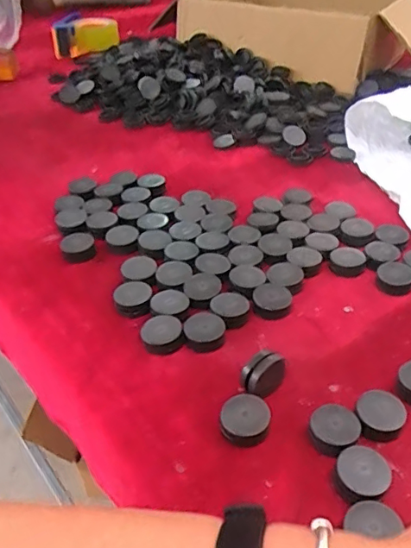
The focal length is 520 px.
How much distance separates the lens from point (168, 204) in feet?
1.906

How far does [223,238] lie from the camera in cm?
52.1

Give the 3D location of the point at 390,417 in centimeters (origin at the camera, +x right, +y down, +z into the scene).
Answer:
(12.3, 9.6, 33.8)

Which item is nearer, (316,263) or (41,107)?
(316,263)

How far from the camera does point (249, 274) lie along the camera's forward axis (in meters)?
0.472

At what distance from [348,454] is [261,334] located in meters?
0.132

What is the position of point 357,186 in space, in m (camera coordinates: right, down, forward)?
(0.183, -0.104, 0.619)

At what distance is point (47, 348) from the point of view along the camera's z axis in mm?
421

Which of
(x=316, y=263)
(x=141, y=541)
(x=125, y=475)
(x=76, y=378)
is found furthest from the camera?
(x=316, y=263)

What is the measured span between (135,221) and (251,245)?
0.128m

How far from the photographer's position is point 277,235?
1.700ft

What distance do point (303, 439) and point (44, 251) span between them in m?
0.323

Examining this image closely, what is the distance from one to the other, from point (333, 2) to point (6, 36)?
28.38 inches

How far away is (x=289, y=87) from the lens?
84.3cm

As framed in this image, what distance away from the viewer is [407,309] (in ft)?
1.461

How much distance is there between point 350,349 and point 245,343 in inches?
3.33

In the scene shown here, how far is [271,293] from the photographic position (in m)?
0.448

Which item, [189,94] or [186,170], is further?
[189,94]

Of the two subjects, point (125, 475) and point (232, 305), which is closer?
point (125, 475)

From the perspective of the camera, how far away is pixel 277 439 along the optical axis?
0.343 meters

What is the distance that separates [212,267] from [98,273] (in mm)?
112

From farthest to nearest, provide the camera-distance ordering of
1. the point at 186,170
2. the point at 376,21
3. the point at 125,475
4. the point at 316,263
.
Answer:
the point at 376,21 > the point at 186,170 > the point at 316,263 > the point at 125,475

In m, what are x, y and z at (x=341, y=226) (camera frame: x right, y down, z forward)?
(0.140, -0.049, 0.531)
